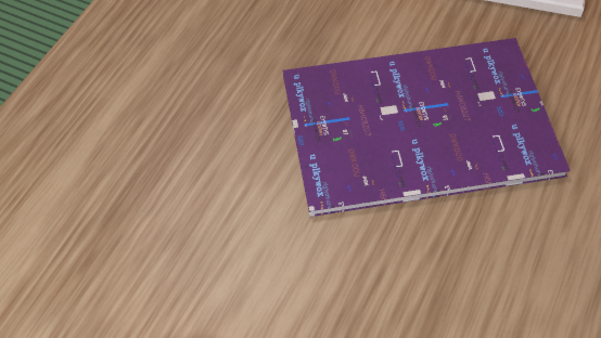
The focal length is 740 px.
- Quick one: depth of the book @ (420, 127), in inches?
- 25 inches
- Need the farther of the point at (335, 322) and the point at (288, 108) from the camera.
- the point at (288, 108)
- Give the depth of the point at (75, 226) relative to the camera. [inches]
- 24 inches
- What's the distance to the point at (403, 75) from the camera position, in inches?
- 26 inches
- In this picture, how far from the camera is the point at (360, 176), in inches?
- 24 inches
